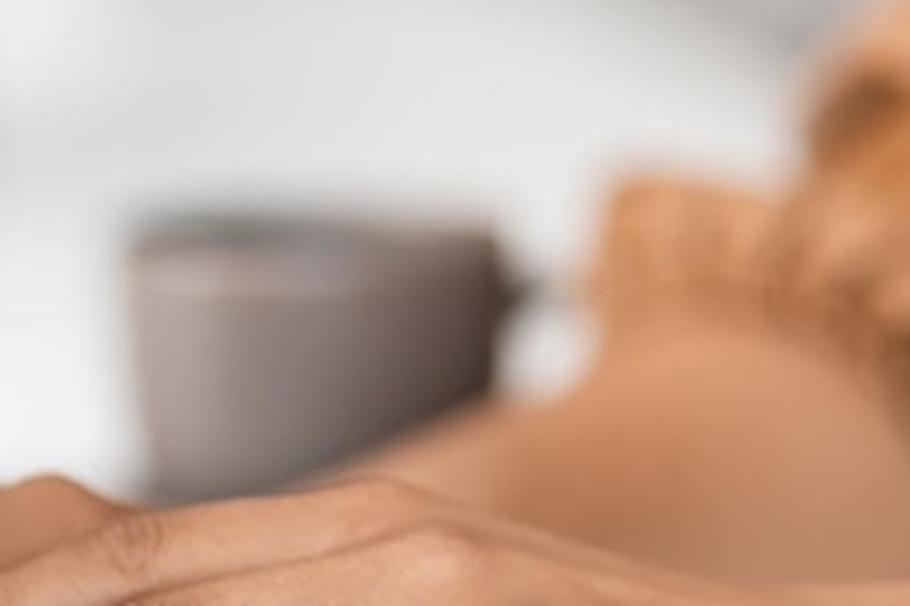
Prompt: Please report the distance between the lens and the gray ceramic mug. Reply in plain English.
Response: Roughly 109.5 cm.

